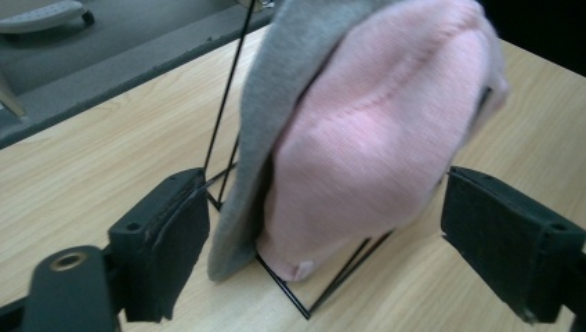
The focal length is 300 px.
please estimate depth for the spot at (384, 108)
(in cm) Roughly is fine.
13 centimeters
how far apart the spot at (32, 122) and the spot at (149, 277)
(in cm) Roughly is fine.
141 centimeters
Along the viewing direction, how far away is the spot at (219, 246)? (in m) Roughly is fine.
0.20 meters
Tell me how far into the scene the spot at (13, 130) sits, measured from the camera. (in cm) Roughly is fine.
107 centimeters
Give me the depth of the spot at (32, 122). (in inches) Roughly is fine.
43 inches
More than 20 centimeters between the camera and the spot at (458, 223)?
no
